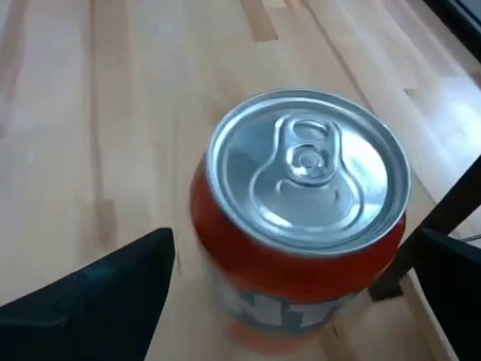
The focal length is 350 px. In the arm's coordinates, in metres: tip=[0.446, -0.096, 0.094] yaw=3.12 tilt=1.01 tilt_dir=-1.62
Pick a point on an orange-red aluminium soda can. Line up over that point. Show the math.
Orange-red aluminium soda can: at (299, 186)
Going straight down, the gripper lands at: (302, 246)
Error right in the picture ≈ -0.005 m
Error up in the picture ≈ 0.002 m
Picture right, in the arm's axes = (cos(yaw), sin(yaw)) = (cos(3.12), sin(3.12)) = (-1.000, 0.022)
Picture up, in the arm's axes = (-sin(yaw), cos(yaw)) = (-0.022, -1.000)
Move = error right × picture right + error up × picture up = -0.005 × (-1.000, 0.022) + 0.002 × (-0.022, -1.000) = (0.005, -0.002) m
Goal = tip + move = (0.446, -0.096) + (0.005, -0.002) = (0.451, -0.098) m
Distance to move = √(0.005² + (-0.002)²) = 0.005 m
Already lined up (within 0.02 m)? 0.005 < 0.02, so yes
